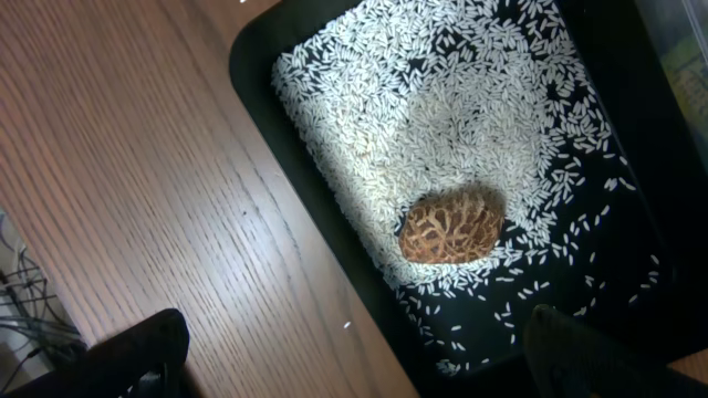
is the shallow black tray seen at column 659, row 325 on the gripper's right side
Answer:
Yes
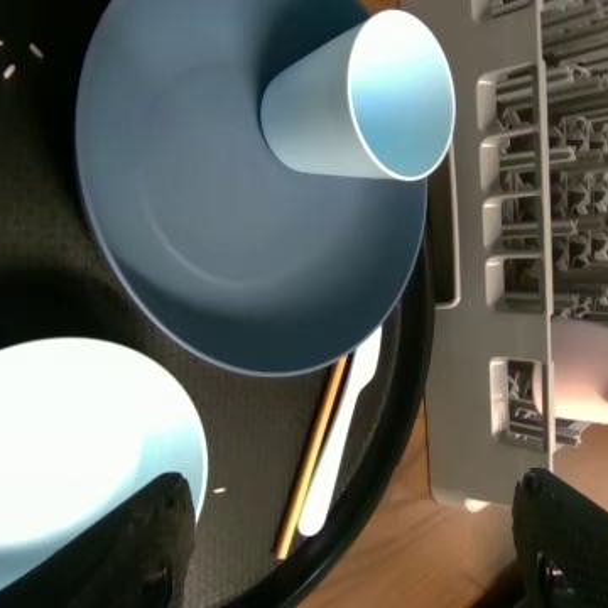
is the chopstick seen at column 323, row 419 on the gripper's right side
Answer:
No
